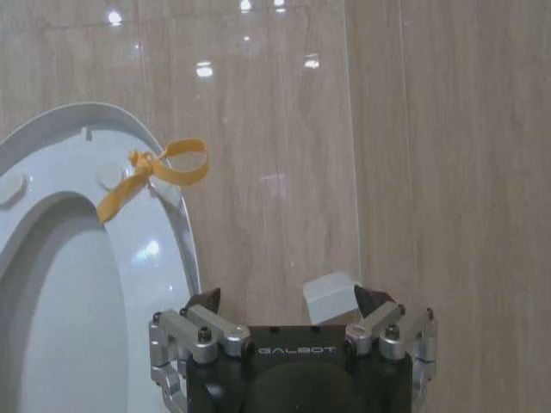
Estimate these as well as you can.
Need the farther of the surface at (485, 179) and the surface at (217, 269) from the camera.
Answer: Between the surface at (217, 269) and the surface at (485, 179), the one that lies farther from the camera is the surface at (217, 269).
From the camera's point of view, how much farther is the surface at (122, 392) than the surface at (461, 149)? A rough figure will do.
Answer: With the surface at (461, 149) set to zero depth, the surface at (122, 392) sits at 2 inches.
how far apart the surface at (485, 179) and the surface at (92, 126)
A rough figure will do.
Answer: The actual distance between the surface at (485, 179) and the surface at (92, 126) is close to 19 inches.
Is the surface at (278, 126) at less than 20 inches from the camera? Reply YES or NO.
Answer: NO.
